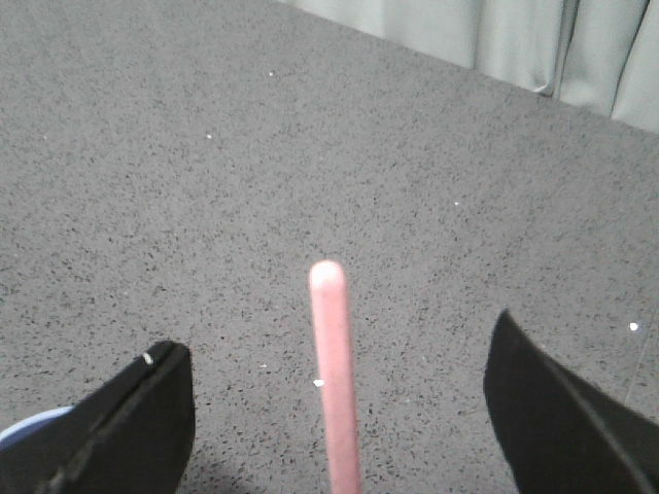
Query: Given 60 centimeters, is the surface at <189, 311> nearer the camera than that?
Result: yes
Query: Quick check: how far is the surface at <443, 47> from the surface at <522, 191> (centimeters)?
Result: 22
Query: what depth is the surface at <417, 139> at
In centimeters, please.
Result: 47
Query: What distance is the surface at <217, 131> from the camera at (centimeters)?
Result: 47
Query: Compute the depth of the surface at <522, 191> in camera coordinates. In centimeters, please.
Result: 43
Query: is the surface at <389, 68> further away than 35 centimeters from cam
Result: yes
